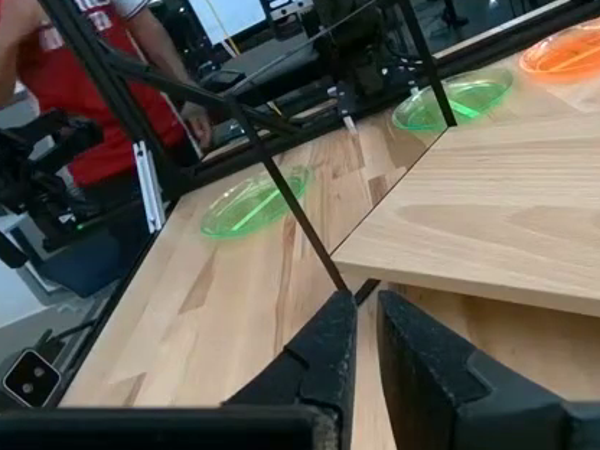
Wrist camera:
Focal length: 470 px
Operator: Depth of point column 319, row 346 from the viewer?
Robot: 74 millimeters
Operator: the depth at point column 584, row 16?
Robot: 645 millimeters
Operator: how much deeper in the frame is point column 486, row 43 than point column 329, row 345
Robot: 634 millimeters
Operator: Let me know how far beyond point column 519, row 313 point column 328, row 296 sits along the viewing direction.
Robot: 105 millimeters
Operator: Camera distance of point column 209, row 26?
Robot: 3219 millimeters
Operator: How far off is point column 329, row 345 from point column 519, row 313?
Robot: 247 millimeters
Operator: Not the pixel distance, the real one: how far is point column 584, row 16 from point column 319, row 346?
Robot: 769 millimeters
